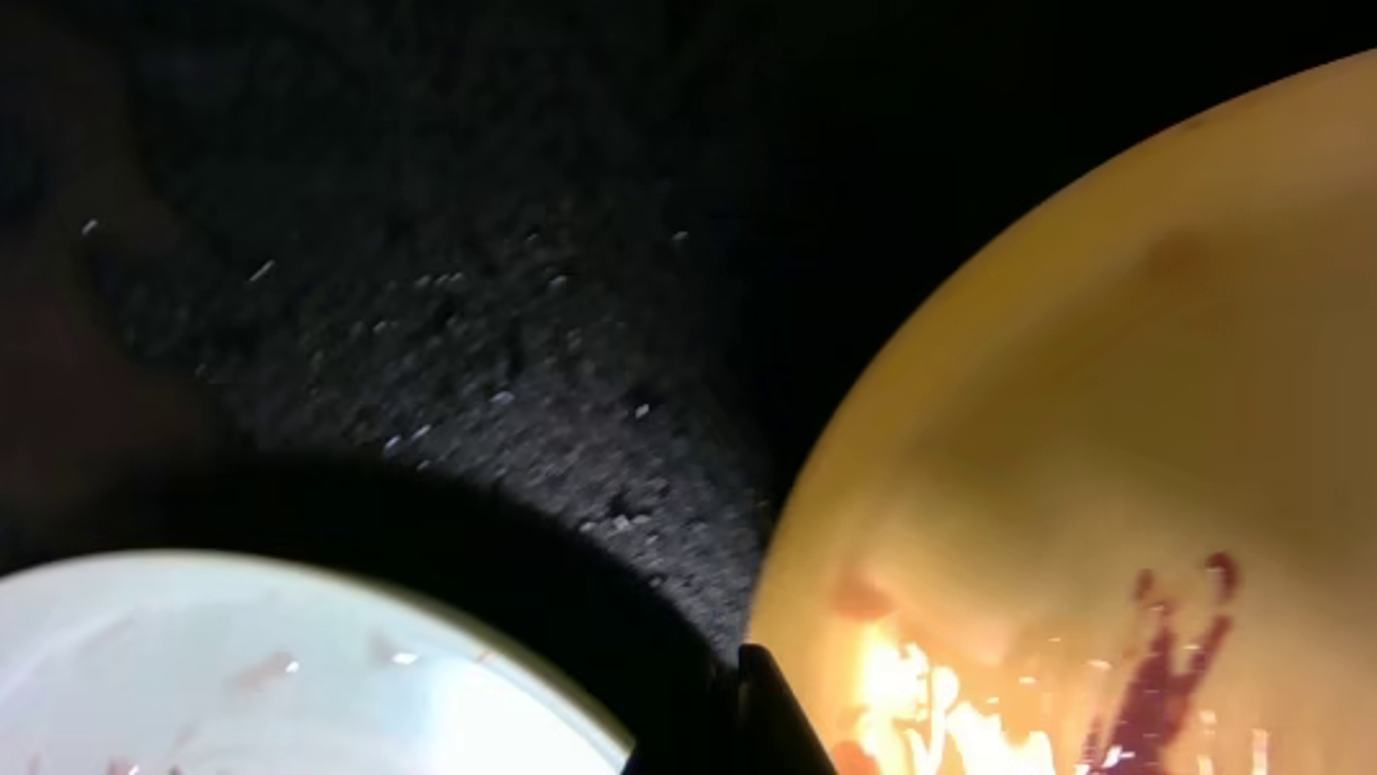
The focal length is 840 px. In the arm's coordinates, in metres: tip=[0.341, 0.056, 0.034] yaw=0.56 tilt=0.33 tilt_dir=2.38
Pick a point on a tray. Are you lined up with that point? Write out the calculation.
Tray: at (1149, 441)
Spot straight below the gripper: (722, 608)
Gap right in the image ≈ 0.056 m
Gap up in the image ≈ 0.030 m
Image right, in the arm's axes = (cos(yaw), sin(yaw)) = (cos(0.56), sin(0.56)) = (0.847, 0.531)
Image up, in the arm's axes = (-sin(yaw), cos(yaw)) = (-0.531, 0.847)
Move = gap right × image right + gap up × image up = 0.056 × (0.847, 0.531) + 0.030 × (-0.531, 0.847) = (0.032, 0.055) m
Target = tip + move = (0.341, 0.056) + (0.032, 0.055) = (0.373, 0.111) m
Distance to move = √(0.032² + 0.055²) = 0.064 m
Lined up (within 0.02 m)? 0.064 ≥ 0.02, so no
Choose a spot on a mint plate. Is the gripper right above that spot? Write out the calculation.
Mint plate: at (222, 722)
Spot straight below the gripper: (722, 608)
Gap right in the image ≈ -0.082 m
Gap up in the image ≈ -0.019 m
Image right, in the arm's axes = (cos(yaw), sin(yaw)) = (cos(0.56), sin(0.56)) = (0.847, 0.531)
Image up, in the arm's axes = (-sin(yaw), cos(yaw)) = (-0.531, 0.847)
Move = gap right × image right + gap up × image up = -0.082 × (0.847, 0.531) + (-0.019) × (-0.531, 0.847) = (-0.059, -0.060) m
Target = tip + move = (0.341, 0.056) + (-0.059, -0.060) = (0.282, -0.004) m
Distance to move = √((-0.059)² + (-0.060)²) = 0.084 m
Lined up (within 0.02 m)? 0.084 ≥ 0.02, so no
